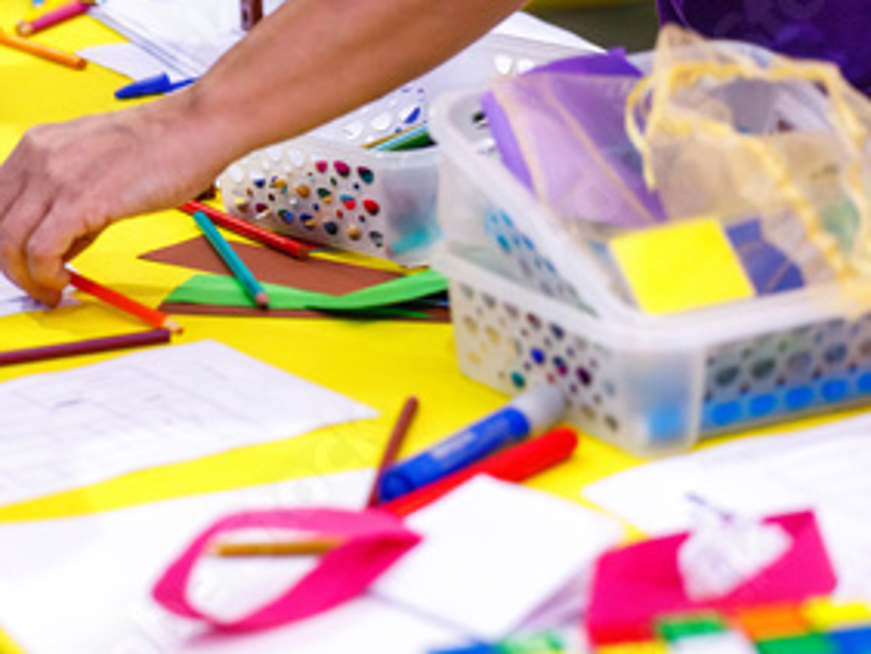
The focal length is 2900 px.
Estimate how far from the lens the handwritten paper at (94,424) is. 1.32 metres
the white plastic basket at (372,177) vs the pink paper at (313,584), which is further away the white plastic basket
